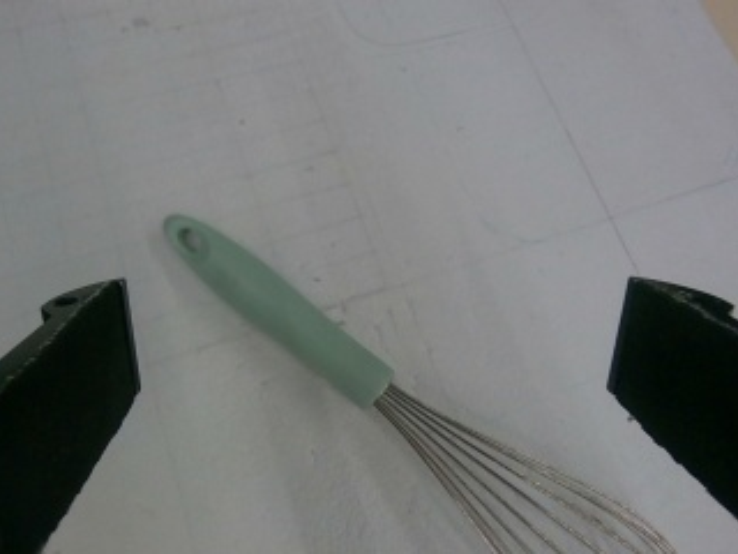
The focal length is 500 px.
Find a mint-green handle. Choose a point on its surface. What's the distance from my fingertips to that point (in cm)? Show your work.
Where the fingertips would meet: pixel (357, 305), depth ≈ 11.2 cm
Mint-green handle: pixel (241, 280), depth ≈ 22.0 cm
Forward = object depth − fingertip depth = 22.0 − 11.2 = 10.8 cm
Right of the fingertips ≈ -4.2 cm
Down from the fingertips ≈ -0.5 cm
Total distance = √(forward² + right² + down²) = √(10.8² + (-4.2)² + (-0.5)²) = 11.6 cm
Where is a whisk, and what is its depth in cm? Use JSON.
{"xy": [533, 511], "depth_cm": 22.2}
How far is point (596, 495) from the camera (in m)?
0.226
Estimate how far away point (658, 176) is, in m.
0.276
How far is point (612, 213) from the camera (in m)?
0.267
